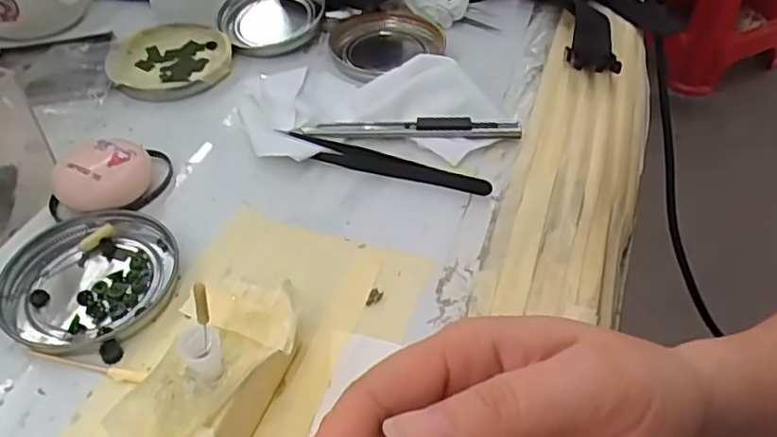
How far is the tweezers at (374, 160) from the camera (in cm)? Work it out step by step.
Edge pixels: (289, 135), (487, 181)
Physical size across the view ≈ 11.2 cm
Size in the image = √((487 - 289)² + (181 - 135)²) = 203 px
Focal length ≈ 620 px
Distance from the camera = focal length · physical size / size in the image = 620 · 11.2 / 203 = 34.2 cm
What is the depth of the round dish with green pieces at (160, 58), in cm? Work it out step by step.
Edge pixels: (104, 62), (232, 62)
Physical size across the view ≈ 8.6 cm
Size in the image = 232 - 104 = 128 px
Distance from the camera = focal length · physical size / size in the image = 620 · 8.6 / 128 = 41.7 cm
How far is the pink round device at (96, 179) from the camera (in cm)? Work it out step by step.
Edge pixels: (51, 174), (152, 174)
Physical size across the view ≈ 5.3 cm
Size in the image = 152 - 51 = 101 px
Distance from the camera = focal length · physical size / size in the image = 620 · 5.3 / 101 = 32.5 cm
